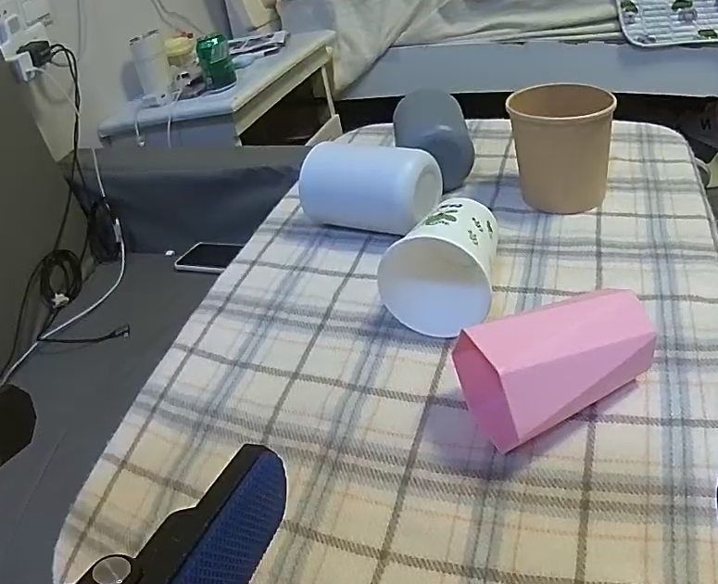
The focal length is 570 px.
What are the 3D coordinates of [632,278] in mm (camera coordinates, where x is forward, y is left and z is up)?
(360, -186, 10)

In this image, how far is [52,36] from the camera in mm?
980

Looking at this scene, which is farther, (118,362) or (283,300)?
(118,362)

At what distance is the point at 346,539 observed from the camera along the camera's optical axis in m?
0.27

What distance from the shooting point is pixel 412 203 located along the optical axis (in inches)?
16.75

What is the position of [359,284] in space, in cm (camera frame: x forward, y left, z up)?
(42.6, 0.0, 0.6)

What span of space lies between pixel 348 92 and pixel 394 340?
49.44 inches

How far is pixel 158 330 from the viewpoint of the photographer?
783 millimetres

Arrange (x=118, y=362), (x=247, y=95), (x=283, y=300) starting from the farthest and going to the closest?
(x=247, y=95) → (x=118, y=362) → (x=283, y=300)

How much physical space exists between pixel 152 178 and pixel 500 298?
0.70 metres

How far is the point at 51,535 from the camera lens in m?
0.55

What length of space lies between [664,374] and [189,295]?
2.260 ft

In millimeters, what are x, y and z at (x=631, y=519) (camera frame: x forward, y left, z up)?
(231, -123, -109)

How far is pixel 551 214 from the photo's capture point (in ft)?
1.46

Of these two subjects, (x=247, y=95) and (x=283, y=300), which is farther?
(x=247, y=95)

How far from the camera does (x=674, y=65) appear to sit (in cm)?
112.7

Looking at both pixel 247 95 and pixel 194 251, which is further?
pixel 247 95

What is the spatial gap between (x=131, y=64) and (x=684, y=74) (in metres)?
1.32

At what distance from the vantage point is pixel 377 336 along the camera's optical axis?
0.38 metres

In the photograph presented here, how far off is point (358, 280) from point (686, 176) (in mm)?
309

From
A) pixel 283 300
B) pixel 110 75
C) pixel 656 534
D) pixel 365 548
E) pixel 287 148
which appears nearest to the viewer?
pixel 656 534

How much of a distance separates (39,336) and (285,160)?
0.50 m

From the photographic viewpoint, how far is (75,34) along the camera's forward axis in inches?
40.88
